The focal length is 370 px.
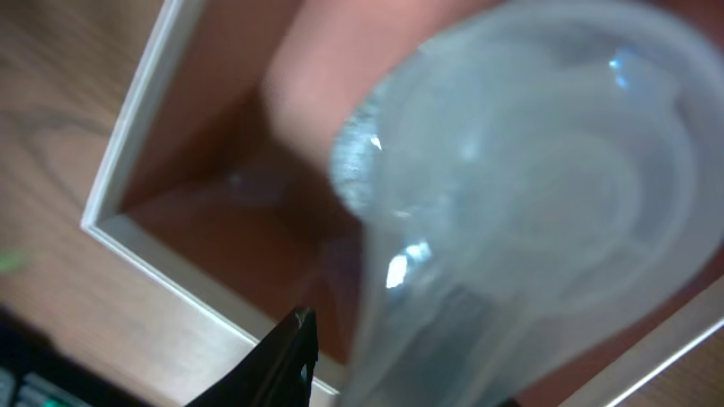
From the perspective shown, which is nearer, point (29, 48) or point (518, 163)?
point (518, 163)

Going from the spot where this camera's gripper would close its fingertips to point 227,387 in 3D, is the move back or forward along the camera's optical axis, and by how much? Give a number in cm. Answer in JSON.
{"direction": "back", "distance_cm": 3.5}

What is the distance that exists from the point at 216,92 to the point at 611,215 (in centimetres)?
18.5

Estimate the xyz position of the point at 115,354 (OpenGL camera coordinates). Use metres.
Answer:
(-0.188, -0.119, -0.282)

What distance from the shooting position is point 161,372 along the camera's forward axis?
0.28 meters

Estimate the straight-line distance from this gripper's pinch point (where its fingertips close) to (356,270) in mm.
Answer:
132

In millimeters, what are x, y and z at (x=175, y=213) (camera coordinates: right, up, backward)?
(-87, -5, -174)

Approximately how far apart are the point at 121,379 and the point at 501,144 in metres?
0.33

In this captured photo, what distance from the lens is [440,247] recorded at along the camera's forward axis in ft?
0.56

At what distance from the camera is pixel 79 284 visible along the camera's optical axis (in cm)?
26.6

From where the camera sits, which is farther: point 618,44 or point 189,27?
point 618,44

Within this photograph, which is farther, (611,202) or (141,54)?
(141,54)

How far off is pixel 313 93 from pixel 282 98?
0.02 m

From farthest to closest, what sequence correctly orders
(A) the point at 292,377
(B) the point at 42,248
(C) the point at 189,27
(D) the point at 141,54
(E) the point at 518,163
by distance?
1. (B) the point at 42,248
2. (D) the point at 141,54
3. (E) the point at 518,163
4. (C) the point at 189,27
5. (A) the point at 292,377

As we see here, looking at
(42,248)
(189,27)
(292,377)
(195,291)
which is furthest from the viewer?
(42,248)

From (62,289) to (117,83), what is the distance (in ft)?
0.54

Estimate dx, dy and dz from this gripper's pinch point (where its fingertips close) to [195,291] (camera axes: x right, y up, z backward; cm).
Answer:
(-6.5, -0.1, -5.0)

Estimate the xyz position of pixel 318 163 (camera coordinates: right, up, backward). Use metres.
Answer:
(-0.023, 0.022, -0.210)

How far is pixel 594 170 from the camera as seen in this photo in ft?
0.53

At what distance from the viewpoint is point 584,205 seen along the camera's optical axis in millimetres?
163

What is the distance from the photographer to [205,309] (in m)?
0.14

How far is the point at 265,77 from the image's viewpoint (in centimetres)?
20.0

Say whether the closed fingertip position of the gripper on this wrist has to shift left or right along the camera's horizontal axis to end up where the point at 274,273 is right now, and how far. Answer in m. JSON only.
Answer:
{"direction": "left", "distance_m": 0.042}

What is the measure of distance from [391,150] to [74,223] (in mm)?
225

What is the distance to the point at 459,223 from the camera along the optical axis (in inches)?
6.81

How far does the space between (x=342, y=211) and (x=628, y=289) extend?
0.463 feet

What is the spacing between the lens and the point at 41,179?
0.24m
